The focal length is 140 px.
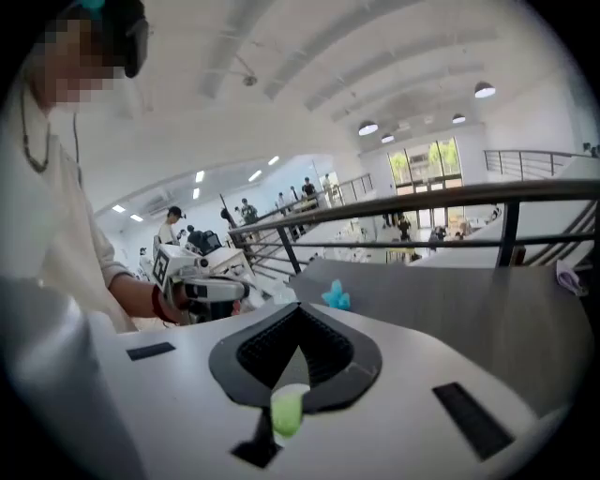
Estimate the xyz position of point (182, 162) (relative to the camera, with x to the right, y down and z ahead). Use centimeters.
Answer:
(-176.7, -111.8, 160.5)

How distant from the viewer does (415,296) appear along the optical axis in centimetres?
33.9

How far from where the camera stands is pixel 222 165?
2123mm

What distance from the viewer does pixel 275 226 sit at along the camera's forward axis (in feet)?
3.780

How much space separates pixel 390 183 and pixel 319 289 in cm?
551.3

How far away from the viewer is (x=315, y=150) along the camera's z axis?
144.76 inches

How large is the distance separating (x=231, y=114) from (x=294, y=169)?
9.798 feet

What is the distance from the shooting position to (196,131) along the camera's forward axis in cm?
156.0

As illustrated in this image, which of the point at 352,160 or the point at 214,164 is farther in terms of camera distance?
the point at 352,160

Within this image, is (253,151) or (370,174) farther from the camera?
(370,174)

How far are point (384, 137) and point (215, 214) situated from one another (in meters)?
6.320

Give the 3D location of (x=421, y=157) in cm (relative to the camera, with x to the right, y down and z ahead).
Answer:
(433.9, -289.1, 376.2)

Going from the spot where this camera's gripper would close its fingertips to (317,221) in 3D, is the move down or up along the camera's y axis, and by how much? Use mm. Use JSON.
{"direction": "up", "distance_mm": 146}

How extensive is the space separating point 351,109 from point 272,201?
374.1 cm

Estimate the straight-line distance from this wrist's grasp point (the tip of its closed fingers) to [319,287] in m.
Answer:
0.501

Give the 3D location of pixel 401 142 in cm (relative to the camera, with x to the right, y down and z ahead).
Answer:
(374.1, -353.4, 399.5)

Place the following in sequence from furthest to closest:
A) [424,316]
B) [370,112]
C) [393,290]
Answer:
[370,112] → [393,290] → [424,316]

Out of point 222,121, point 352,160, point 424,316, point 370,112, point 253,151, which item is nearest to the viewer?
point 424,316

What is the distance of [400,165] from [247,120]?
201.57 inches

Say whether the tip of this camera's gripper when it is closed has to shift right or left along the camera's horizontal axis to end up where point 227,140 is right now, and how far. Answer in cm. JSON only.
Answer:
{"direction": "left", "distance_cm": 123.7}

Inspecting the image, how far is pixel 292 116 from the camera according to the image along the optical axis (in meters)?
2.739

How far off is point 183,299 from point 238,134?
2853 mm

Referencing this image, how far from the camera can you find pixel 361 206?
59.9cm

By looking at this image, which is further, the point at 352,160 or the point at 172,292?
the point at 352,160

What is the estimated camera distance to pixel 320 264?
742 mm

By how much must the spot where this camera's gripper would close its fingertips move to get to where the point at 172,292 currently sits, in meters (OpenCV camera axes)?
(-0.198, 0.036, 0.066)

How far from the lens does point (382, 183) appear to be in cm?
461.8
